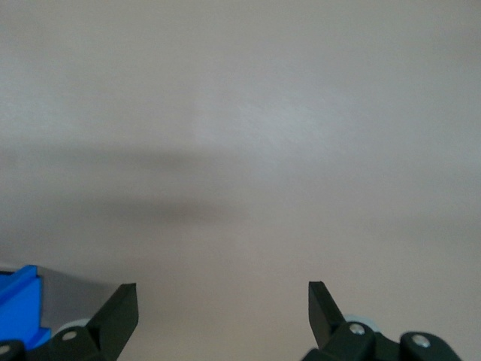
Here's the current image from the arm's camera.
Operator: how much sideways and how much vertical for the gripper to target the blue bin at (18, 300)
1) right 33 cm, down 15 cm
2) left 33 cm, up 15 cm
3) left 33 cm, down 15 cm
4) right 33 cm, up 15 cm
Robot: 3)
